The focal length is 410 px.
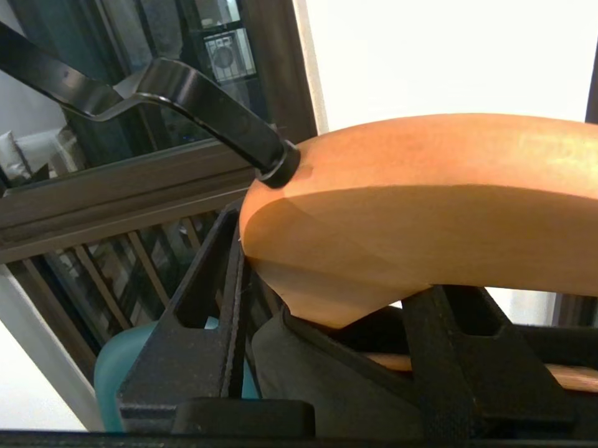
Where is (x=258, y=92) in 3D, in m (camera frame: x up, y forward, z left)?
(0.272, 0.839, 0.084)

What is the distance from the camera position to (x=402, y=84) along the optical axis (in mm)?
712

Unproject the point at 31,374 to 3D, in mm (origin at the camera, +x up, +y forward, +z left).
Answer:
(-379, 993, 675)

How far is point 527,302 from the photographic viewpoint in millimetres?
902

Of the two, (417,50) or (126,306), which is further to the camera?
(126,306)

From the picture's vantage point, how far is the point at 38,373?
992mm

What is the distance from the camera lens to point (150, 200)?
899mm

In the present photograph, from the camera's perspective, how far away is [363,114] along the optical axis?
751mm

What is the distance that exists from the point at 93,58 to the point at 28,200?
341 mm

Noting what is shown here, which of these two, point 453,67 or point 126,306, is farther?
point 126,306

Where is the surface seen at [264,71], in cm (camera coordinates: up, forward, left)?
(30.2, 80.8, 6.9)

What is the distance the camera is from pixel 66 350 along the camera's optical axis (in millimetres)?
1089

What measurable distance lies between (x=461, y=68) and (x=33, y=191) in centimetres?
89.1

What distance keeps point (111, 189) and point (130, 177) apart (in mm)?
53

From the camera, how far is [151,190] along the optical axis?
89.2 cm

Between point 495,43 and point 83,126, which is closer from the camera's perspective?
point 495,43

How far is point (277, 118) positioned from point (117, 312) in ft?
2.059

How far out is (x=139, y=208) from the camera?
0.902 meters

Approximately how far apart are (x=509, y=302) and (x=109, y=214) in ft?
3.020

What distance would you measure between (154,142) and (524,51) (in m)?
0.719

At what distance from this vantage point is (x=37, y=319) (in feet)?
3.341
